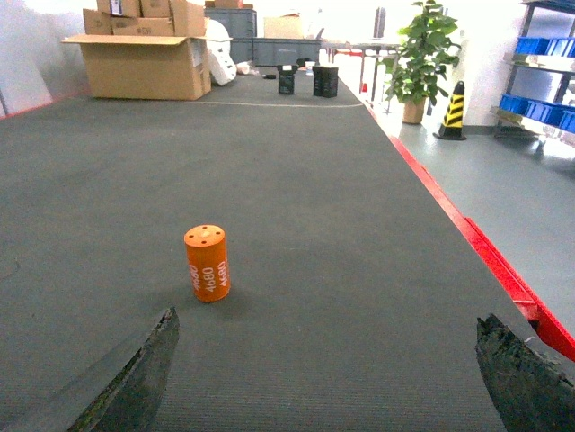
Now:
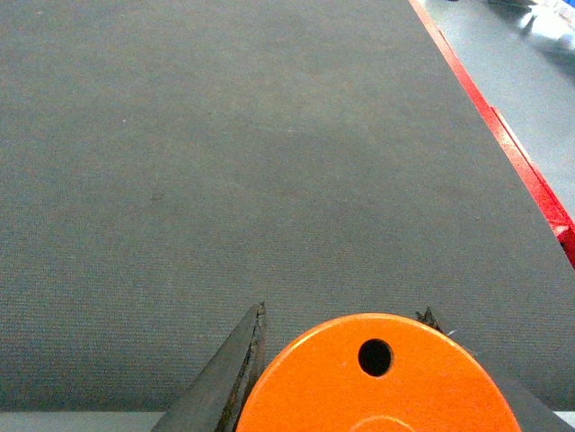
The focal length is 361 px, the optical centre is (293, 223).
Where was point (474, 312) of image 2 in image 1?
[441, 375]
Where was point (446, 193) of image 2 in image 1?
[420, 284]
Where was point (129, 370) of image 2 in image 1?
[158, 422]
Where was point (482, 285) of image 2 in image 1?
[449, 353]
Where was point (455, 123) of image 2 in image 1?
[431, 232]
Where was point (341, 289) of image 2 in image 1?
[325, 359]
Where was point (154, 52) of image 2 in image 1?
[197, 204]
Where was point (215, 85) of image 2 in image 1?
[238, 222]
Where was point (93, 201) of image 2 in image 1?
[145, 304]
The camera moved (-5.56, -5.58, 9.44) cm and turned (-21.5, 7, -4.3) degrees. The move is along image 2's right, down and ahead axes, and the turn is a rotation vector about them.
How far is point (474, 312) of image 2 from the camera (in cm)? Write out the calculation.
Same point in image 1: (441, 375)
Lens distortion: small
Without the rotation = (441, 375) rotated by (21.5, -7, 4.3) degrees = (376, 236)
Shift in x = 376 - 474 = -98 px
Pixels from centre = 376 - 293 = 83 px
Depth = (focal length · move right - pixels from centre · move ahead) / shift = (361 · (-5.56) - 83 · 9.44) / (-98) = (-2007.16 - 783.52) / (-98) = -2790.68 / (-98) = 28.5 cm
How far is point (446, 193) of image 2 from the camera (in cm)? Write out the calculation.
Same point in image 1: (420, 284)
Lens distortion: small
Without the rotation = (420, 284) rotated by (21.5, -7, 4.3) degrees = (373, 155)
Shift in x = 373 - 446 = -73 px
Pixels from centre = 373 - 293 = 80 px
Depth = (focal length · move right - pixels from centre · move ahead) / shift = (361 · (-5.56) - 80 · 9.44) / (-73) = (-2007.16 - 755.2) / (-73) = -2762.36 / (-73) = 37.8 cm
